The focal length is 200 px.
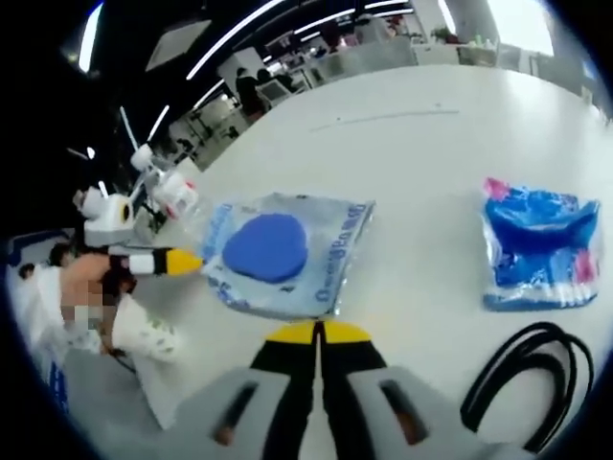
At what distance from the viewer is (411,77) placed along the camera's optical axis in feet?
1.392

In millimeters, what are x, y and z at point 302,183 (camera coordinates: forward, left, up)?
(258, 18, 65)

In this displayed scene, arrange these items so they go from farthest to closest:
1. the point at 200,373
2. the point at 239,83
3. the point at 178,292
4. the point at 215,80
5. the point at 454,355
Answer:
the point at 215,80
the point at 239,83
the point at 178,292
the point at 200,373
the point at 454,355

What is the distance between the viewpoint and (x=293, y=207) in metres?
0.208

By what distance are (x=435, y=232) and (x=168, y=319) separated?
34.1 centimetres

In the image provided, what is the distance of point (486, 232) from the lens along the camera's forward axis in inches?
3.52

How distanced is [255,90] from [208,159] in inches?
90.62

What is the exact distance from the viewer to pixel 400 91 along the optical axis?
0.358 metres

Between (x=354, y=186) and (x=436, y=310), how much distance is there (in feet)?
0.489

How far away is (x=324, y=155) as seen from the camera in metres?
0.282

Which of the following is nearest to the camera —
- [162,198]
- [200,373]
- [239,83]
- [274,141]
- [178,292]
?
[200,373]

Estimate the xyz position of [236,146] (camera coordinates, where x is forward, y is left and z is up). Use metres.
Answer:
(0.630, 0.284, 0.309)

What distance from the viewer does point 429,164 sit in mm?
181

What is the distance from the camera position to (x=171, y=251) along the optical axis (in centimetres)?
19.6

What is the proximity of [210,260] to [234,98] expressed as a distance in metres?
5.754

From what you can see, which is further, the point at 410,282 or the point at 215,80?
the point at 215,80

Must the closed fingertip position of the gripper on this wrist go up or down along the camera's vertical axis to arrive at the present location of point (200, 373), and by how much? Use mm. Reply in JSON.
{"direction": "down", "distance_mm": 87}

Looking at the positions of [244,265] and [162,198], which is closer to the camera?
[244,265]

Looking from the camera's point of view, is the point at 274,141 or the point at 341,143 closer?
the point at 341,143

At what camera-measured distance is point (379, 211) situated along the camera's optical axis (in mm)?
174

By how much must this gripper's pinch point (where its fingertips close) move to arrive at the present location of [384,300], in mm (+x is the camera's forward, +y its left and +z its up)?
(-3, -35, 10)

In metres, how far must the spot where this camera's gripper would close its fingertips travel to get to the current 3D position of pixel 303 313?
0.020

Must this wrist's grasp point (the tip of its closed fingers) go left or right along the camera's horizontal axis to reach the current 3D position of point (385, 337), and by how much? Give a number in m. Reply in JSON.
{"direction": "right", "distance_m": 0.033}

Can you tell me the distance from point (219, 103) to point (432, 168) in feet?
19.152

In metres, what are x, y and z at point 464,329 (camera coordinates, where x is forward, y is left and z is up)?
(0.087, -0.090, -0.059)

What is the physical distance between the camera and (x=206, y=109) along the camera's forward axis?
405.0 centimetres

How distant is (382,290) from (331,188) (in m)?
0.134
